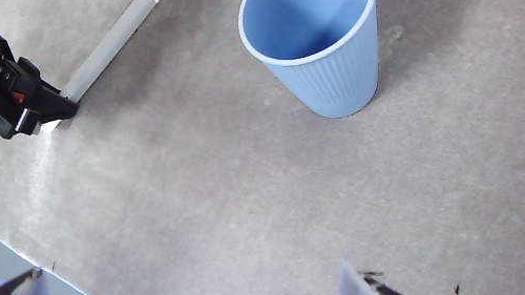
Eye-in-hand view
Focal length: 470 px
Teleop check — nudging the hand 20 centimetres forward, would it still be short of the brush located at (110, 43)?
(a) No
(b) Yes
(b)
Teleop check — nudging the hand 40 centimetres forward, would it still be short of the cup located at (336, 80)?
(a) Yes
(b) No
(b)
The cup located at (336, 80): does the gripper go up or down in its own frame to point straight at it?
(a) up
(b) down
(a)
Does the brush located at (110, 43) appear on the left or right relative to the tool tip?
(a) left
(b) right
(a)
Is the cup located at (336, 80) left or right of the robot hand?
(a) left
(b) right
(b)
